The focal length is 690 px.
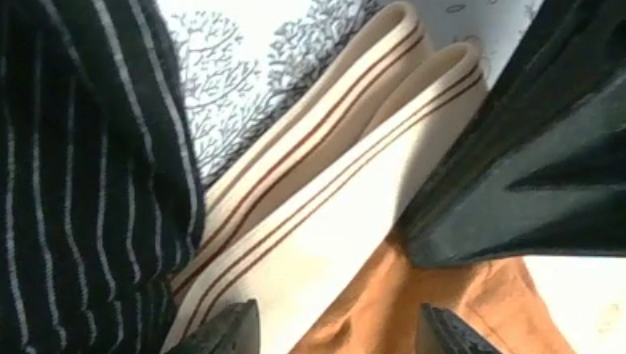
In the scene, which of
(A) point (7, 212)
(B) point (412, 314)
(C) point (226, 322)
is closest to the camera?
(A) point (7, 212)

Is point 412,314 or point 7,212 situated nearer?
point 7,212

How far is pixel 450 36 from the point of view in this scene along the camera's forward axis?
0.180m

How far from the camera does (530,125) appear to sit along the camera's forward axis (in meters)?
0.146

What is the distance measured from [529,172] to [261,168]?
0.199 feet

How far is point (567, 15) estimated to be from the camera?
0.470 ft

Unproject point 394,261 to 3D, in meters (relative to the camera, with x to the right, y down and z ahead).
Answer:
(0.022, 0.023, 0.181)

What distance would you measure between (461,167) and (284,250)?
0.153 feet

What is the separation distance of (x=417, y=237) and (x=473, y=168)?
0.024 metres

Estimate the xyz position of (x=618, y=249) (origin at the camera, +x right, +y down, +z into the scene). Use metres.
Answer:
(0.074, 0.018, 0.163)

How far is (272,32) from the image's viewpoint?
0.478 ft

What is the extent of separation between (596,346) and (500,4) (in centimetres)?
17.3

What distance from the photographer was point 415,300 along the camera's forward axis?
0.188 meters

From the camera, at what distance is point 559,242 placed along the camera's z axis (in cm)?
16.9

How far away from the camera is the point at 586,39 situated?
135 mm

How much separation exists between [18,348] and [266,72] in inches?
3.07

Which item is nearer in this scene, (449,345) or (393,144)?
(449,345)

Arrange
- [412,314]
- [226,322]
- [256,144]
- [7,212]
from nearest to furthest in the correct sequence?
[7,212] → [226,322] → [256,144] → [412,314]

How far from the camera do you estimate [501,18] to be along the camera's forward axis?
0.629 ft

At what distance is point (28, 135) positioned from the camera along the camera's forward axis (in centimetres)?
9.8

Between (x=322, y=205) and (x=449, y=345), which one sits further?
(x=322, y=205)

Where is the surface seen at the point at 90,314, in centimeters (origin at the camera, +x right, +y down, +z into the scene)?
(-3.2, 2.0, 9.8)

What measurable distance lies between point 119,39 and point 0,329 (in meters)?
0.040
